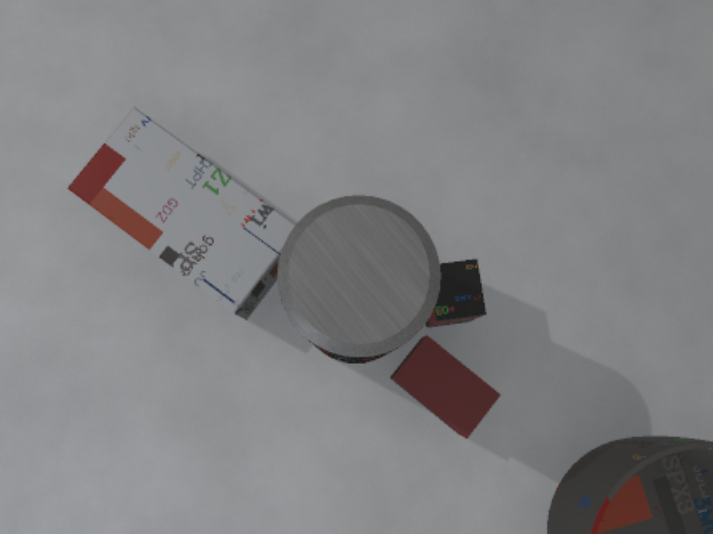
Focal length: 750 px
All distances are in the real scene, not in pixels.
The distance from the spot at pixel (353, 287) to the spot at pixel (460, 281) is 3.8 inches.
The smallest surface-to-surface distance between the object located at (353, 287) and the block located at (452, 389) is 0.3 inches.
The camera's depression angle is 82 degrees.
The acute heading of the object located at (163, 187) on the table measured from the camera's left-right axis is 36 degrees.
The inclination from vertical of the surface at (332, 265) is 90 degrees.
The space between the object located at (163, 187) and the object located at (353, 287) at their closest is 0.5 inches.
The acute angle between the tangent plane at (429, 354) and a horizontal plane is 0 degrees.
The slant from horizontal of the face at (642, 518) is 0 degrees.
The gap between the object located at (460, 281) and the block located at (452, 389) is 0.2 inches.
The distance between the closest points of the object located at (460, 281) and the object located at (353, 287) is 0.3 inches.
